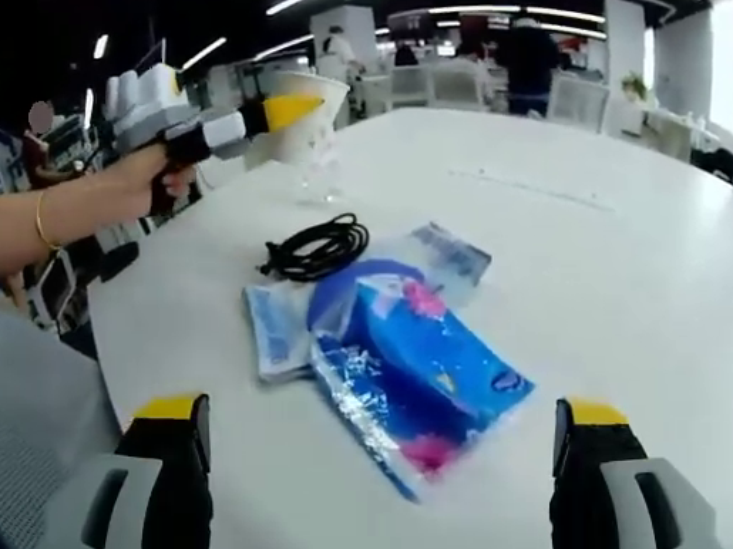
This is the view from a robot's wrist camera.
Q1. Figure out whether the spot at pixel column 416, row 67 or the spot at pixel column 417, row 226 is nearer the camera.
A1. The spot at pixel column 417, row 226.

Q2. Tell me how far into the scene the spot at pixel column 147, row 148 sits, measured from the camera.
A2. 186 millimeters.

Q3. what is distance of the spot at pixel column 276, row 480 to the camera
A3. 156 millimeters.

